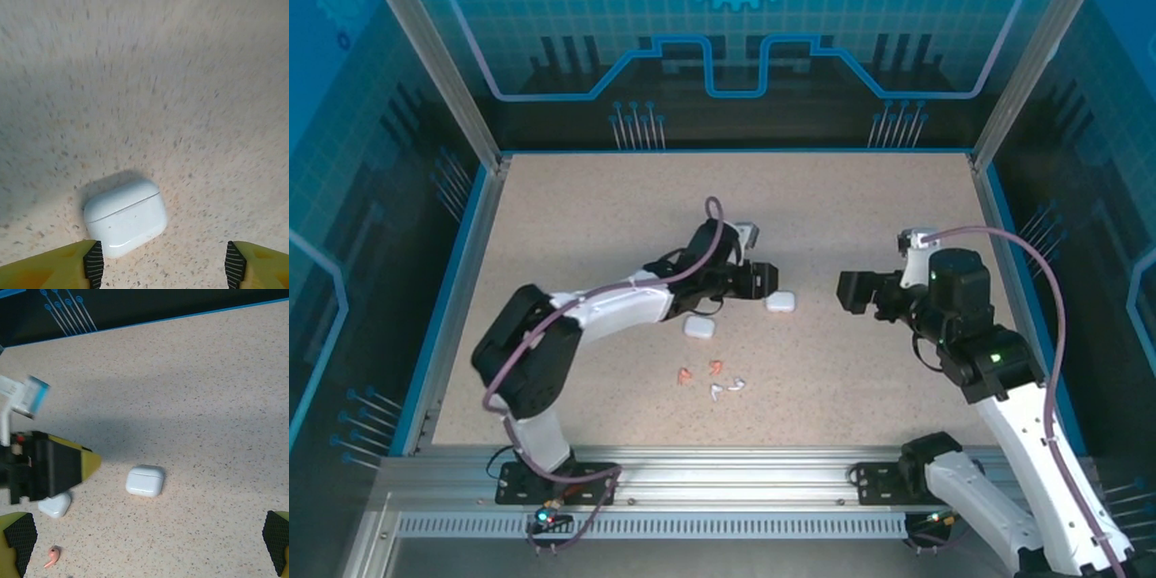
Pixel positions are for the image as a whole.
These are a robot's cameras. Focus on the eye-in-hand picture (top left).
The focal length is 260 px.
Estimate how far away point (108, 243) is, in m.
0.167
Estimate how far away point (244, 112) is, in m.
0.302
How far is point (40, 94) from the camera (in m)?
0.184
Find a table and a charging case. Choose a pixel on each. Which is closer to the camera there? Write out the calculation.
Table: at (227, 93), depth ~ 29.4 cm
Charging case: at (126, 215), depth ~ 17.6 cm
Compare the depths: 17.6 < 29.4
Answer: charging case
